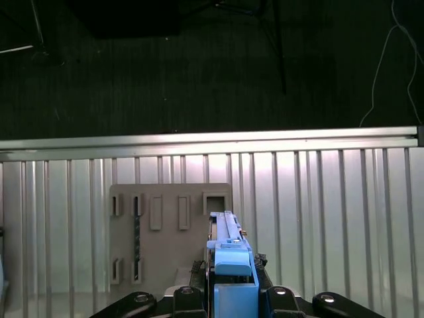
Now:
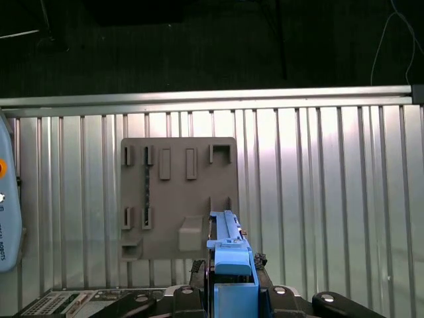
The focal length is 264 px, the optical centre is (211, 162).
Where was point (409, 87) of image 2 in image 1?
[414, 128]
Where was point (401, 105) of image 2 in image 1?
[406, 147]
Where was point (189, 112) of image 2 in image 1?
[182, 156]
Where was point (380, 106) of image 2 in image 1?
[384, 148]
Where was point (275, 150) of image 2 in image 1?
[273, 195]
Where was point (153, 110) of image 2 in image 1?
[143, 154]
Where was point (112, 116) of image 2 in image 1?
[100, 160]
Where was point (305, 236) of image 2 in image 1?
[304, 287]
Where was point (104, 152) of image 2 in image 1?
[92, 199]
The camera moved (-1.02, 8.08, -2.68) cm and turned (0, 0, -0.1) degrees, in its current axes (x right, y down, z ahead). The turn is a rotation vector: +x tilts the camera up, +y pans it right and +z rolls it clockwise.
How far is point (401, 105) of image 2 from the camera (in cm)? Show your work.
In image 1: (406, 147)
Lens distortion: small
Without the rotation = (406, 147) rotated by (0, 0, 0.1) degrees = (406, 147)
Disparity in y = 147 - 105 = 42 px
Pixels from centre = 147 - 162 = -15 px
Depth = (focal length * move down - pixels from centre * move ahead) / disparity = (264 * 8.08 - (-15) * (-2.68)) / 42 = (2133.12 - 40.2) / 42 = 2092.92 / 42 = 49.8 cm
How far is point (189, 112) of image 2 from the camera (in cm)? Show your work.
In image 1: (182, 156)
Lens distortion: small
Without the rotation = (182, 156) rotated by (0, 0, 0.1) degrees = (182, 156)
Disparity in y = 156 - 112 = 44 px
Pixels from centre = 156 - 162 = -6 px
Depth = (focal length * move down - pixels from centre * move ahead) / disparity = (264 * 8.08 - (-6) * (-2.68)) / 44 = (2133.12 - 16.08) / 44 = 2117.04 / 44 = 48.1 cm
